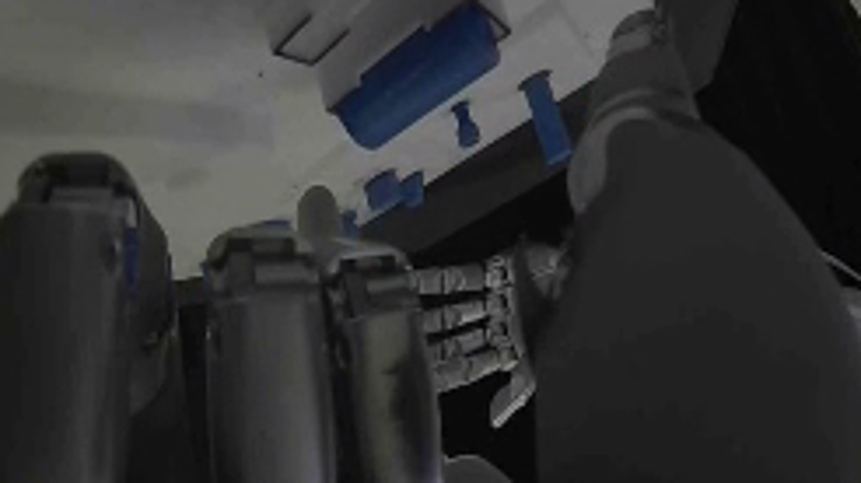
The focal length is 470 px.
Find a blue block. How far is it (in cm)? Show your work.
Position in the image: (460, 50)
Edges: (348, 127), (492, 22)
Apparent span = √((492 − 348)² + (127 − 22)²) = 178 px
Real span ≈ 6.0 cm
Depth = focal length × real span ÷ apparent span = 470 × 6.0 ÷ 178 = 15.8 cm
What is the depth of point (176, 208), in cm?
20.3
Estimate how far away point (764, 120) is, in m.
1.14
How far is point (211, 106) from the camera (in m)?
0.17
